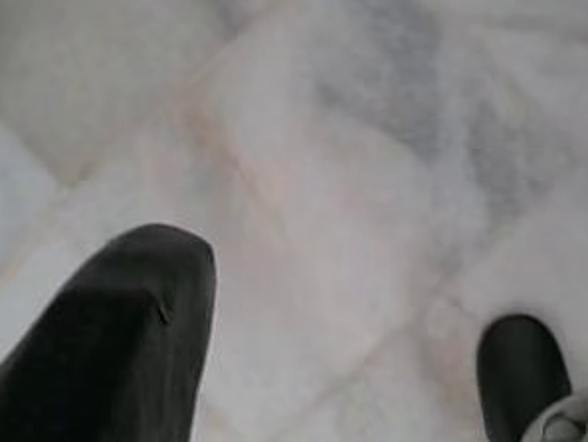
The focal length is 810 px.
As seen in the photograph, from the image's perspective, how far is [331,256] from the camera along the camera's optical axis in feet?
2.135

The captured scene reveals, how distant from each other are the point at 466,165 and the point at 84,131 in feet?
1.054

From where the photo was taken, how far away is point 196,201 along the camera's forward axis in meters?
0.674

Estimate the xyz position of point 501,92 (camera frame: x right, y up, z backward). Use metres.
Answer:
(0.168, 0.104, -0.635)

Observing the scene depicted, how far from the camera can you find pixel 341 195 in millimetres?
653

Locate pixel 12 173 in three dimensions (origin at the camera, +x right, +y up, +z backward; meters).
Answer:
(-0.236, 0.040, -0.706)

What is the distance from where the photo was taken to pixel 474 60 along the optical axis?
2.101ft

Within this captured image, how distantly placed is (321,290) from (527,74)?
241mm

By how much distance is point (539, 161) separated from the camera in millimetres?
625

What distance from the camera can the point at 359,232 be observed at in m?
0.648

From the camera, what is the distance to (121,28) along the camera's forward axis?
0.696 meters

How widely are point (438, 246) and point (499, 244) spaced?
49 millimetres

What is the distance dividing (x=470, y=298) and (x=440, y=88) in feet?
0.562

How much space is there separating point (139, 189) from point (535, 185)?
32.5cm

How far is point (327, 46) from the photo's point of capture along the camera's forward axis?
2.174ft

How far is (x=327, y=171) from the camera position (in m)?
0.656

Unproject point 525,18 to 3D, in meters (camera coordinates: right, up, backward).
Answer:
(0.189, 0.164, -0.636)

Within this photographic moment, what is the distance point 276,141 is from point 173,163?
8.8 centimetres
